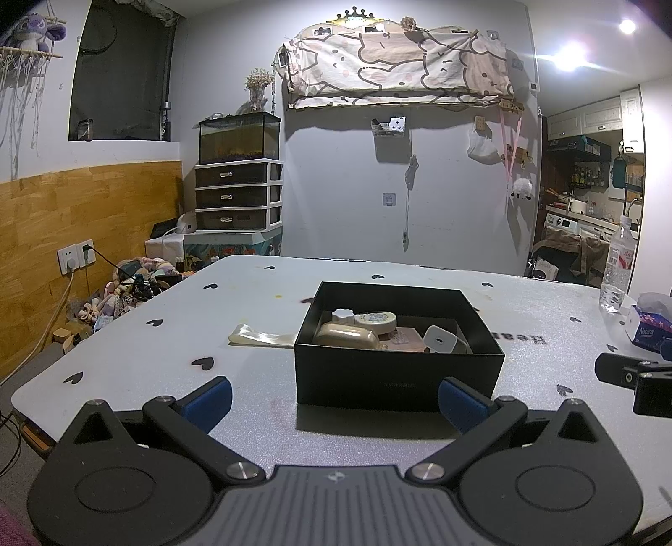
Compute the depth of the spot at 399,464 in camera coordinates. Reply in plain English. Somewhere near 0.230 m.
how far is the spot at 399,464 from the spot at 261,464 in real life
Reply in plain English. Best guess: 0.113 m.
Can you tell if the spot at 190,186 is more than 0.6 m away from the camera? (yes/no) yes
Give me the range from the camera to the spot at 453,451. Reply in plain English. Close to 0.066 m.
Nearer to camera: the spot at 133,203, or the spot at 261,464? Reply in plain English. The nearer one is the spot at 261,464.
